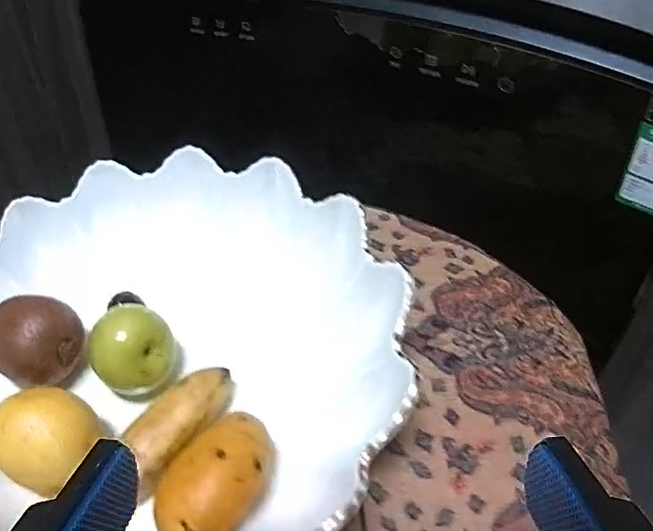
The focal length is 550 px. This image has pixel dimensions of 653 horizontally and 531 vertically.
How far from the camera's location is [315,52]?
0.417m

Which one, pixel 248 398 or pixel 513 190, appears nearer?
pixel 248 398

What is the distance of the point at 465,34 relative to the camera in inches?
13.64

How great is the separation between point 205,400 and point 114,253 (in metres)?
0.138

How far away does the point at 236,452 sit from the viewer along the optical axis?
8.81 inches

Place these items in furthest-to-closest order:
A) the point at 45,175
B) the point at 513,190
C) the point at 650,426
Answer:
the point at 45,175
the point at 650,426
the point at 513,190

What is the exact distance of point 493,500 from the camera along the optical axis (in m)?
0.253

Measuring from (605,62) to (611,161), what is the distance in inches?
2.85

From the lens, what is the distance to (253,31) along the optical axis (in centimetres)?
43.1

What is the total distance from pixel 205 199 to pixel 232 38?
17.8cm

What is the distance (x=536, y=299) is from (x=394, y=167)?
167mm

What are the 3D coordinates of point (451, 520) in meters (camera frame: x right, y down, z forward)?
(0.062, 0.125, 0.247)

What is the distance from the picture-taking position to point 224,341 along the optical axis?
322 mm

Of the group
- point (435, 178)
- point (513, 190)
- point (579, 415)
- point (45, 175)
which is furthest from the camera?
point (45, 175)

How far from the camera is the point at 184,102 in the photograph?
0.525 metres

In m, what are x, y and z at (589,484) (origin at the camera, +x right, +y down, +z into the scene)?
(0.048, 0.040, 0.087)

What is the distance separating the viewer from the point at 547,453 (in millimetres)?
100

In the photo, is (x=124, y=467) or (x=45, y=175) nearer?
(x=124, y=467)

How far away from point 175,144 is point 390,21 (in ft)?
0.965

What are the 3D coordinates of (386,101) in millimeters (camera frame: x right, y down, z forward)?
(46, -127, 414)

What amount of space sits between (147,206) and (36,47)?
0.339 meters

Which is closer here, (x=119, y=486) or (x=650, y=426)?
(x=119, y=486)

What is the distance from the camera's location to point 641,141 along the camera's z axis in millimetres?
324
